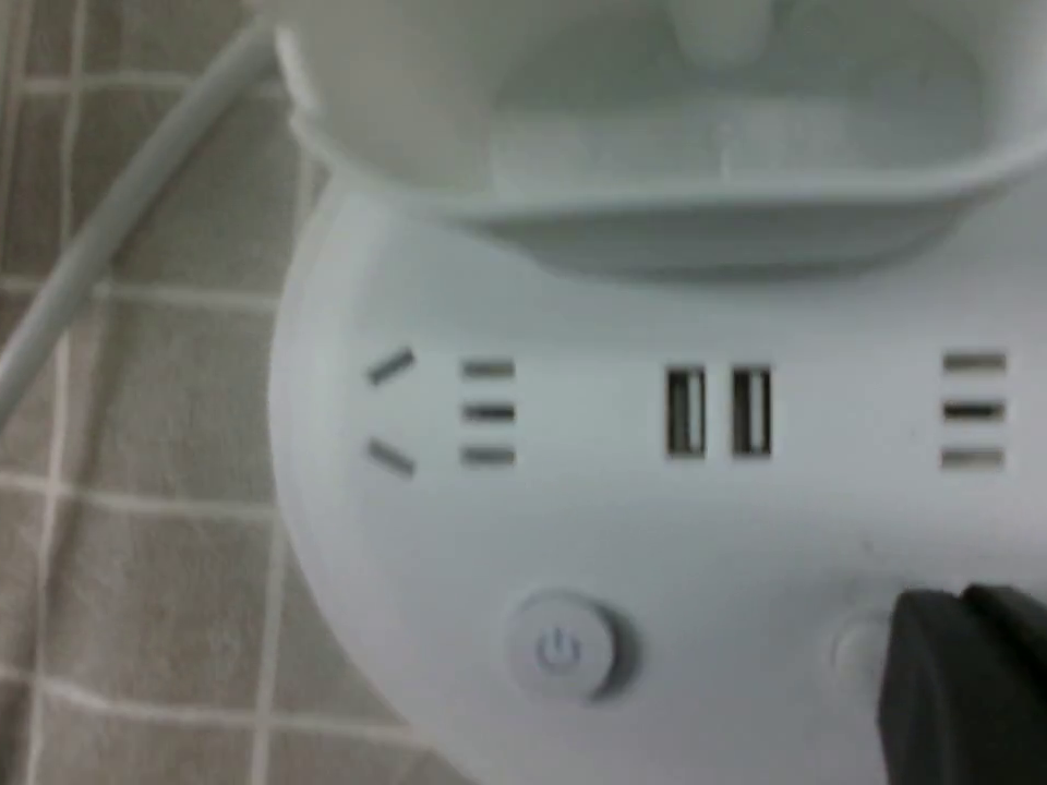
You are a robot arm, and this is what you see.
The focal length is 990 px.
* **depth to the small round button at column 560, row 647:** 14 centimetres
